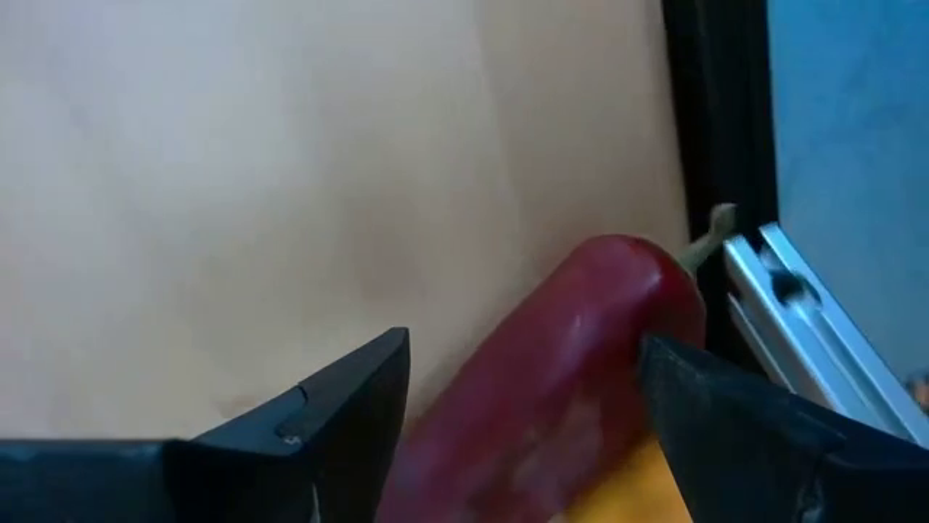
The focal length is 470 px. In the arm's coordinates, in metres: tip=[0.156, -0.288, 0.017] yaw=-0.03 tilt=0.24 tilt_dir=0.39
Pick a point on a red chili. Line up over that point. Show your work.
Red chili: at (559, 362)
Where the gripper would land: (481, 306)
Offset right in the image ≈ 0.012 m
Offset up in the image ≈ -0.006 m
Image right, in the arm's axes = (cos(yaw), sin(yaw)) = (cos(-0.03), sin(-0.03)) = (1.000, -0.030)
Image up, in the arm's axes = (-sin(yaw), cos(yaw)) = (0.030, 1.000)
Move = offset right × image right + offset up × image up = 0.012 × (1.000, -0.030) + (-0.006) × (0.030, 1.000) = (0.012, -0.006) m
Target = tip + move = (0.156, -0.288) + (0.012, -0.006) = (0.168, -0.294) m
Distance to move = √(0.012² + (-0.006)²) = 0.013 m
Lined up before moving (within 0.02 m)? 0.013 < 0.02, so yes
